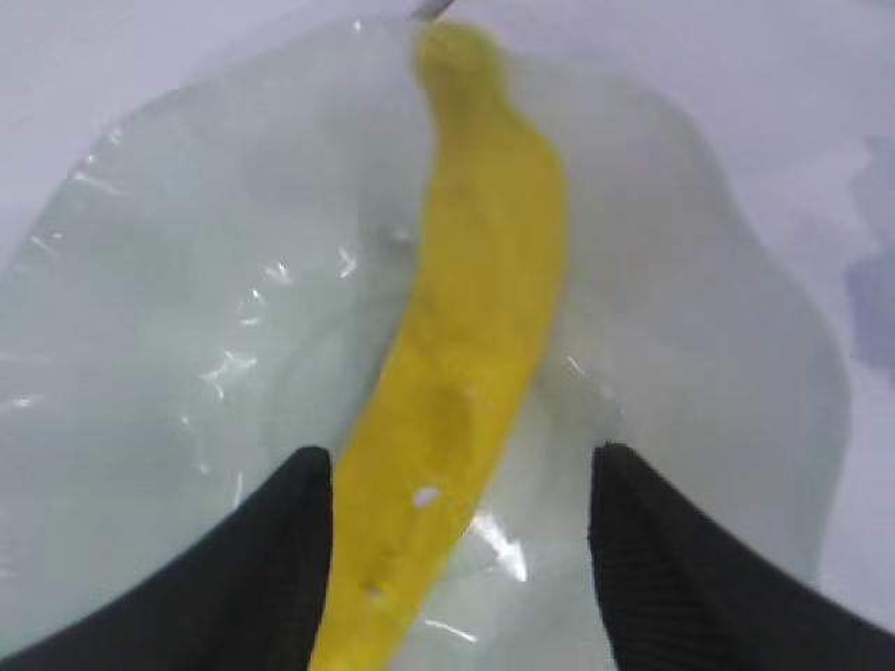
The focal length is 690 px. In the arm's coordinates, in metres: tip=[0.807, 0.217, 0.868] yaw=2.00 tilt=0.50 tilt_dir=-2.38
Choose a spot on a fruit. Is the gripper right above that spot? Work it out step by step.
Fruit: pixel (469, 364)
Where the gripper would land: (499, 456)
Error right in the image ~ -0.007 m
Error up in the image ~ 0.024 m
Image right, in the arm's axes = (cos(yaw), sin(yaw)) = (cos(2.00), sin(2.00)) = (-0.416, 0.909)
Image up, in the arm's axes = (-sin(yaw), cos(yaw)) = (-0.909, -0.416)
Move = error right * image right + error up * image up = -0.007 * (-0.416, 0.909) + 0.024 * (-0.909, -0.416) = (-0.019, -0.016) m
New position = tip + move = (0.807, 0.217) + (-0.019, -0.016) = (0.788, 0.201) m
Distance to move = sqrt((-0.019)**2 + (-0.016)**2) = 0.025 m
Lined up (within 0.02 m)? 0.025 >= 0.02, so no
